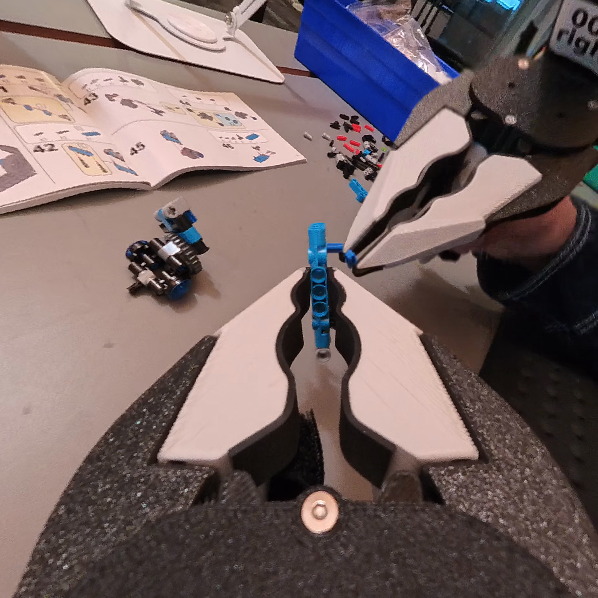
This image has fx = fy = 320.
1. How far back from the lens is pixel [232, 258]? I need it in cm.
Approx. 24.1 centimetres.
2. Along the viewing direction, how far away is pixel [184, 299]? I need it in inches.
Approx. 8.1 inches.
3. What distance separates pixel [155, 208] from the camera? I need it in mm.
Approx. 242 millimetres.
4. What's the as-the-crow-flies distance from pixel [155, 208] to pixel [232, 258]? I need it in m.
Approx. 0.065 metres.
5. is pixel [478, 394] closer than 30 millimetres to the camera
No.
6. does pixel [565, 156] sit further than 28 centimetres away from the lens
No.
